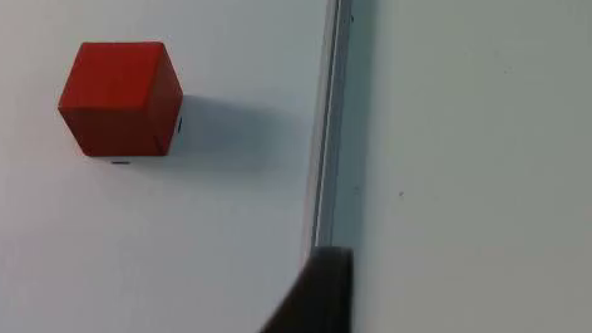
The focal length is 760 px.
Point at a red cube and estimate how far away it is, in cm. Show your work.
Position in the image: (118, 98)
Edges: (59, 99), (182, 99)
Apparent size = 182 - 59 = 123 px
Real size ~ 7.4 cm
Depth = focal length * real size / apparent size = 760 * 7.4 / 123 = 45.7 cm
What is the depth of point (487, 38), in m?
0.526
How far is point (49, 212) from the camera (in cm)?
44.3
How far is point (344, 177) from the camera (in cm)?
45.7
